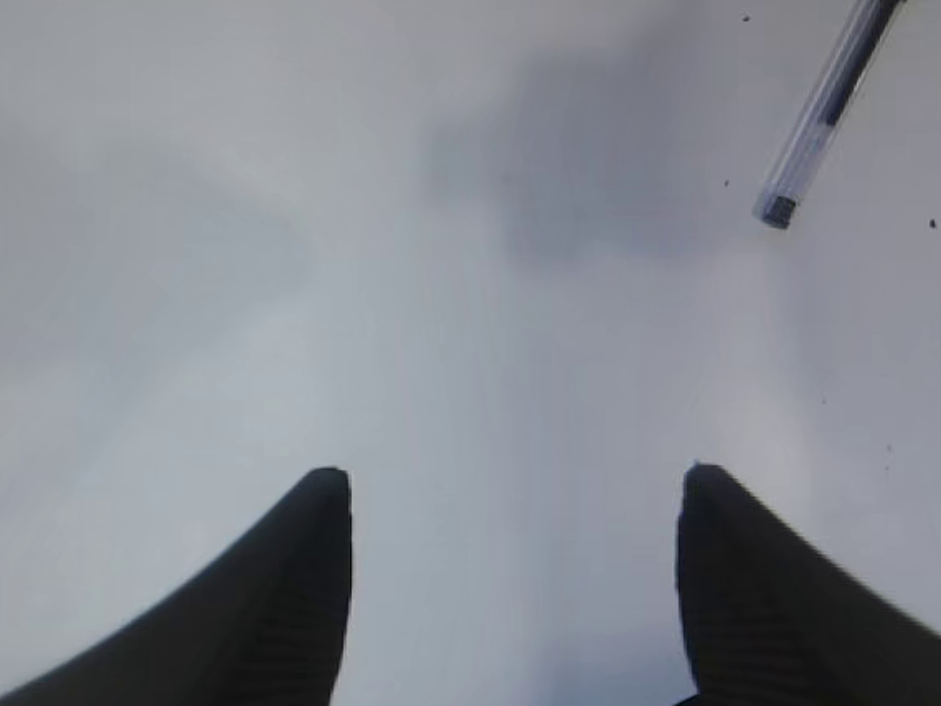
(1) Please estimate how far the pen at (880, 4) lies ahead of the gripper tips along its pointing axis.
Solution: Approximately 18.5 centimeters
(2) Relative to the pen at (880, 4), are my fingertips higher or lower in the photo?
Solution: Lower
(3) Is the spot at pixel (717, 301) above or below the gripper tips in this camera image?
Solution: Above
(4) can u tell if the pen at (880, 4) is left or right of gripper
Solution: Right
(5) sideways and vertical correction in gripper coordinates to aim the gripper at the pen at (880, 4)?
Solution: Right by 12.0 centimeters, up by 7.0 centimeters
